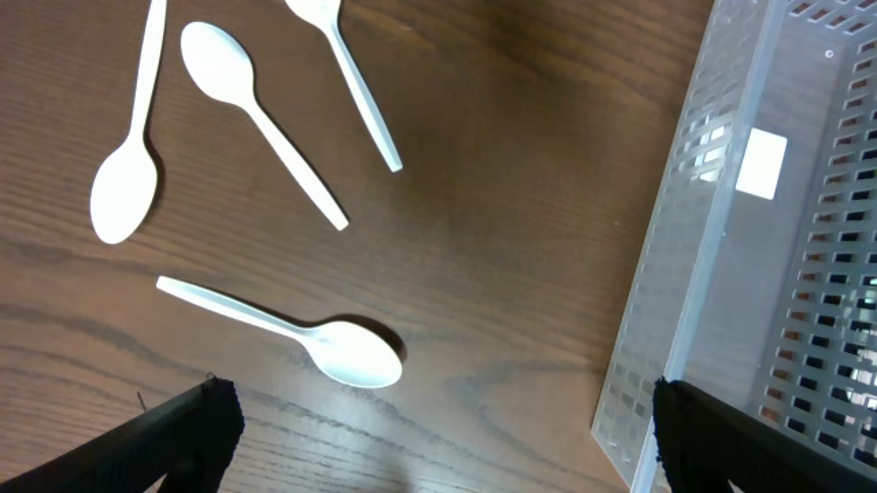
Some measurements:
To bring the white basket @ (750, 319) to the middle of the view, should the image content be dragged right or left?
(1) left (2) right
-> (1) left
If the image were mistakenly rotated 180 degrees, which side of centre would the white basket @ (750, 319) land on, right or left?
(1) right (2) left
-> (2) left
